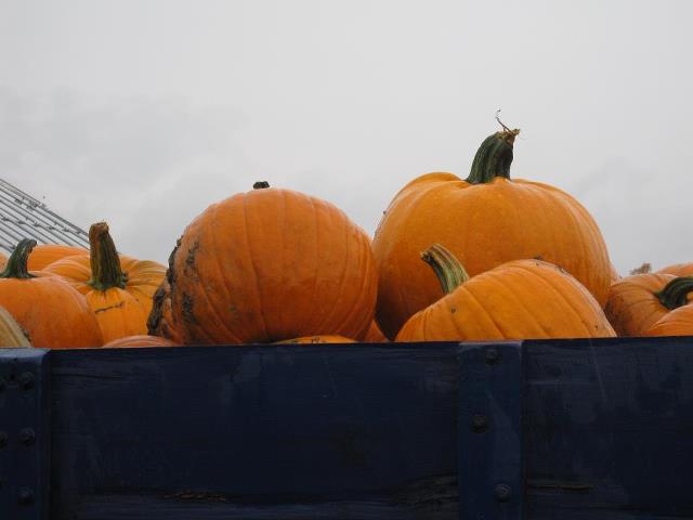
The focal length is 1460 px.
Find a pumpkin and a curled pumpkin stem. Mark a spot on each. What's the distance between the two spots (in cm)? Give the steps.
Pumpkin: at (481, 231), depth ≈ 206.8 cm
Curled pumpkin stem: at (104, 260), depth ≈ 245.5 cm
Difference across the image ≈ 59.9 cm
Depth difference = 245.5 − 206.8 = 38.7 cm
Total distance = √(difference across the image² + depth difference²) = √(59.9² + 38.7²) = 71.3 cm
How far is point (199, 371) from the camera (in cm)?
147.4
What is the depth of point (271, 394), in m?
1.459
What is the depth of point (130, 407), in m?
1.487
